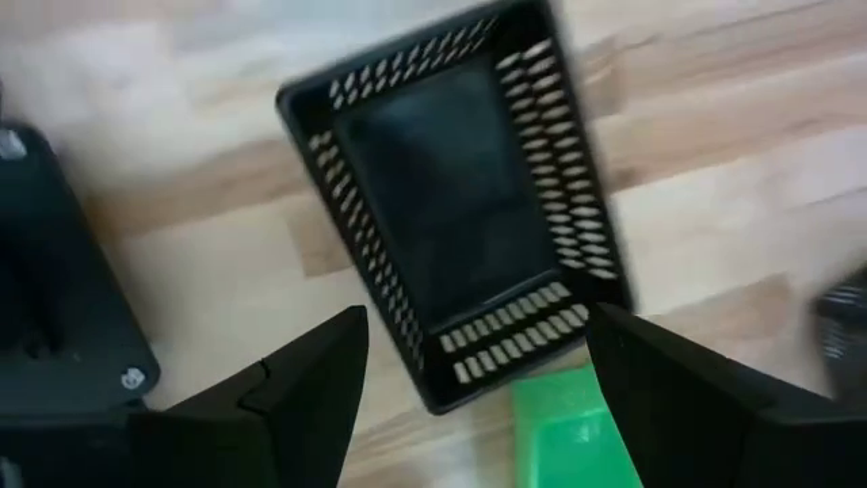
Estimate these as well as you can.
[request] The black basket near (435, 126): lateral and vertical shift needed to align the TCP (cm)? No need to be exact.
[reply] Go 1 cm left and 4 cm up.
[request] Gripper-to-green basket near (571, 448) alignment offset, please. (in cm) No need to be exact.
[reply] Go 8 cm right and 18 cm down.
[request] How far in front of the tool tip does the black basket near (435, 126) sit along the gripper's pointing direction, ignoring sideways offset (cm)? No need to be exact.
[reply] About 14 cm, forward only.
